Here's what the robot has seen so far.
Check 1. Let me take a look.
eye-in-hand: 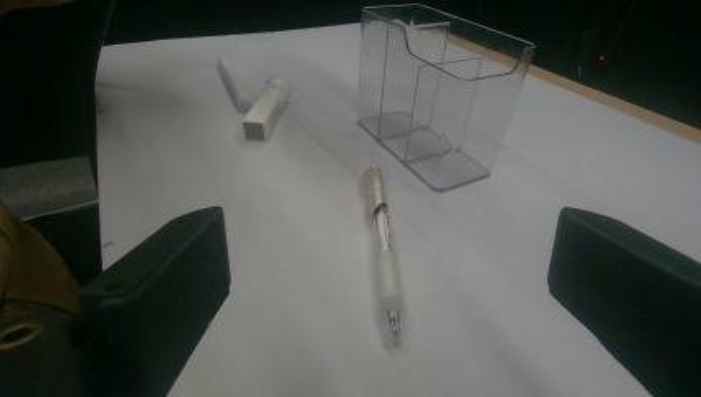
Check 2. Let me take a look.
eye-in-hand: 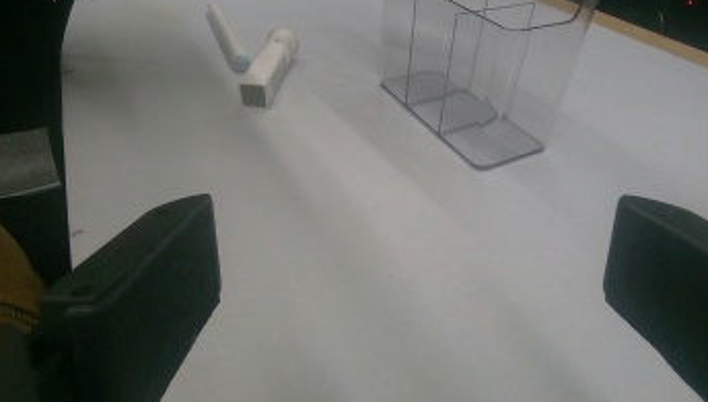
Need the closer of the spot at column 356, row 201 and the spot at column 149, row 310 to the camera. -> The spot at column 149, row 310
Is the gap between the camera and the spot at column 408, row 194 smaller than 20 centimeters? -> No
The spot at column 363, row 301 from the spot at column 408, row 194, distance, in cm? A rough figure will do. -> 8 centimeters
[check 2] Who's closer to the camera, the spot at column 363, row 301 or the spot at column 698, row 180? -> The spot at column 363, row 301
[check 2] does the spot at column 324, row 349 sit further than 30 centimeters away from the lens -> No
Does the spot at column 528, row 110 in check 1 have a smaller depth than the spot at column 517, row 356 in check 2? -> No
